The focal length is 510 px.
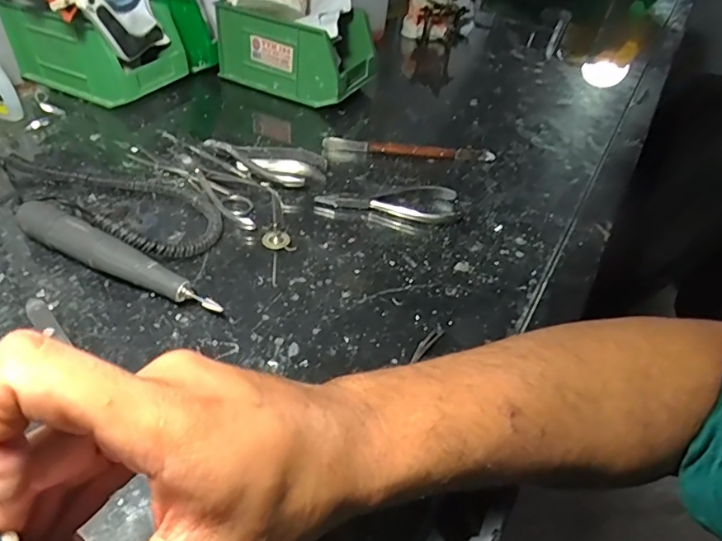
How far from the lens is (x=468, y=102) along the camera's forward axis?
0.65 meters

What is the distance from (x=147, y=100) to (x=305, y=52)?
185mm

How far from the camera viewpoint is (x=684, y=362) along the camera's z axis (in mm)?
264

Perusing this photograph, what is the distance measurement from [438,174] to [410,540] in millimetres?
346

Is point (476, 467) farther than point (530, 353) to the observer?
No

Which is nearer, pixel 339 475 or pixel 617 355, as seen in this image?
pixel 339 475

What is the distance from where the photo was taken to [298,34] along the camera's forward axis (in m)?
0.55

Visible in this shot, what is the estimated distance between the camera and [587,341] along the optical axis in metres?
0.27

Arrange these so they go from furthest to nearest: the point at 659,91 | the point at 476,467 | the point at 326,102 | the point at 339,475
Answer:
the point at 659,91 → the point at 326,102 → the point at 476,467 → the point at 339,475

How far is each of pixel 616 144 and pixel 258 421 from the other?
56.3 cm

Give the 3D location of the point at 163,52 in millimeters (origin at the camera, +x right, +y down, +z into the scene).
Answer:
(-226, -250, 572)

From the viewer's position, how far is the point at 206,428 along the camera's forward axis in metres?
0.15

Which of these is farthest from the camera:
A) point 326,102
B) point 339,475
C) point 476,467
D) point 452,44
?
point 452,44

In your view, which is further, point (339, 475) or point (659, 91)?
point (659, 91)

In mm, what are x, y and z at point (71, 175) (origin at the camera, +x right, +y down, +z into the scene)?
(-251, -82, 427)

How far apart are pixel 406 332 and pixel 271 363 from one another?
9.3cm

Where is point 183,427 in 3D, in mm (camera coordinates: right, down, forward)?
(-51, 45, 142)

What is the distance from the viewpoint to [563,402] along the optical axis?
0.24 m

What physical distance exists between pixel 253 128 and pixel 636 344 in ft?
1.71

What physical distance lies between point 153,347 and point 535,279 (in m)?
0.28

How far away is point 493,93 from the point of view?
66.1cm

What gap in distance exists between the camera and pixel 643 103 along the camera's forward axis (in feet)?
2.22

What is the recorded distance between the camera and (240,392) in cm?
16.5
